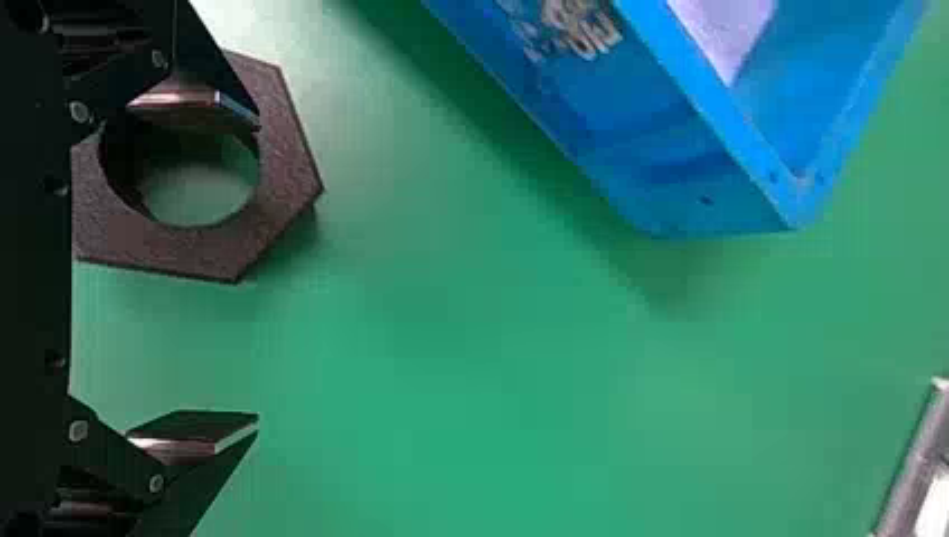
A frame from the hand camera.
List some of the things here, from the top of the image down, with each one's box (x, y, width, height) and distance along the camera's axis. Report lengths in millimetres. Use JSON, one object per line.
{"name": "blue plastic bin", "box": [423, 0, 504, 237], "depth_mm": 212}
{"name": "brown hexagonal nut", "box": [72, 54, 250, 230], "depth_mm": 190}

